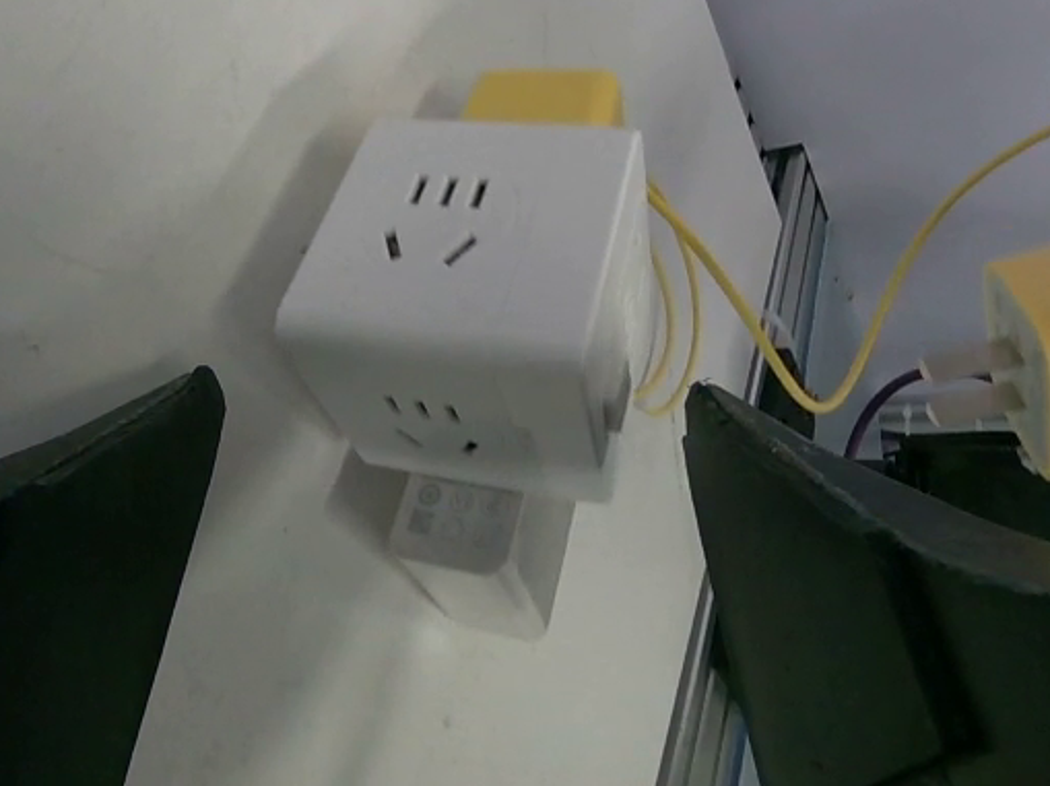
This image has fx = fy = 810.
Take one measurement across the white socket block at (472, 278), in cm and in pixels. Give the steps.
Real size: about 7.5 cm
Edge pixels: (442, 475), (496, 124)
Size in the image = sqrt((496 - 442)^2 + (475 - 124)^2) = 355 px
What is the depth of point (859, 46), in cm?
53.6
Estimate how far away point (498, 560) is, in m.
0.176
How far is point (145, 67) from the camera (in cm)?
16.5
